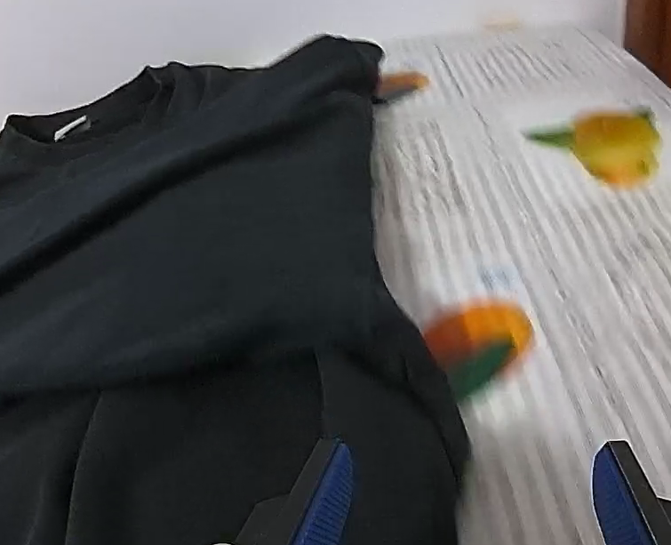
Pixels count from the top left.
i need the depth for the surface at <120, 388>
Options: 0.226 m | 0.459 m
0.226 m
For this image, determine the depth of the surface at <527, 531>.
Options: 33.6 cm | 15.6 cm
15.6 cm
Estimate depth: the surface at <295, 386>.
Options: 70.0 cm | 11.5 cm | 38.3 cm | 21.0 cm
21.0 cm
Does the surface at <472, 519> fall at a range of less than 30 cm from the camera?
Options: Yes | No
Yes
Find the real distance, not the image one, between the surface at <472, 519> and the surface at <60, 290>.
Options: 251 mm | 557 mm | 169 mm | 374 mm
251 mm
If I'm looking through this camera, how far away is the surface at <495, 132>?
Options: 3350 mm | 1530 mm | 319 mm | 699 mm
319 mm
